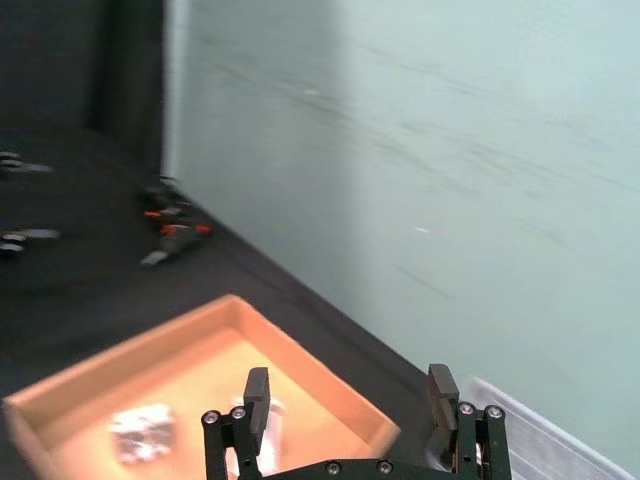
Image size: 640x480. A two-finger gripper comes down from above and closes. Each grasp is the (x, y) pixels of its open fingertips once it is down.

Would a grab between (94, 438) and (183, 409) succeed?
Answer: Yes

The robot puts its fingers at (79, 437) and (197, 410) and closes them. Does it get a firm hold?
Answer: Yes

